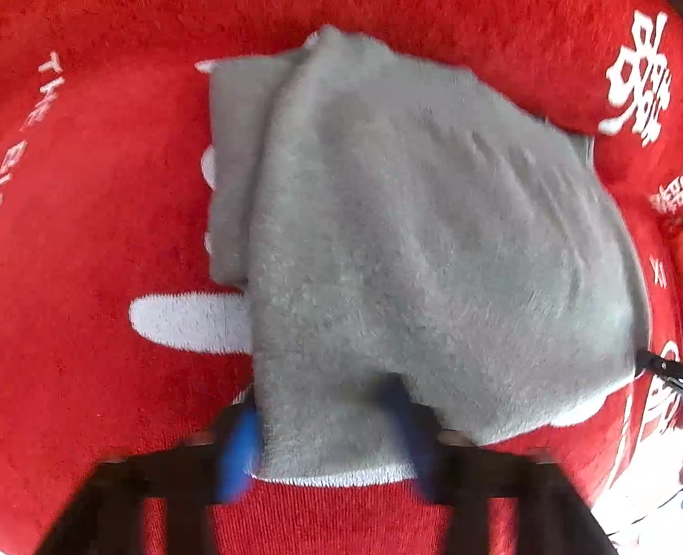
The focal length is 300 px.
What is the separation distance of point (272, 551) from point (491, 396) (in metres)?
0.14

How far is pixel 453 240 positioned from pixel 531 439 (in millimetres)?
141

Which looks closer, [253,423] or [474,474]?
[474,474]

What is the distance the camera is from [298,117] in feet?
0.43

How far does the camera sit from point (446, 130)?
0.526ft

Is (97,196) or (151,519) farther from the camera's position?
(97,196)

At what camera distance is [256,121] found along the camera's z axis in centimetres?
13.2

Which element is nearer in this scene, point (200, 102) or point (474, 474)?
point (474, 474)

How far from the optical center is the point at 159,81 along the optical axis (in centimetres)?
15.4

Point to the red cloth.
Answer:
(56,312)

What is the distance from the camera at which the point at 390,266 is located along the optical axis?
12.3cm

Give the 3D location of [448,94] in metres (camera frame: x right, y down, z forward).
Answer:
(0.078, -0.133, 0.178)

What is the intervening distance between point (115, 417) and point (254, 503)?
0.253ft

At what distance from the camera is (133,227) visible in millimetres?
124

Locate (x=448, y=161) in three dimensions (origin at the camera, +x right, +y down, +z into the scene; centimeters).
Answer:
(6.0, -6.5, 15.2)

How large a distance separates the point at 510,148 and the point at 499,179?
4.8 centimetres

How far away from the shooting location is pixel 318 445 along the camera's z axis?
4.12 inches

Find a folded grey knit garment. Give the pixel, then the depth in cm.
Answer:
(423,243), 13.3 cm

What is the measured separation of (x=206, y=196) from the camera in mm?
138
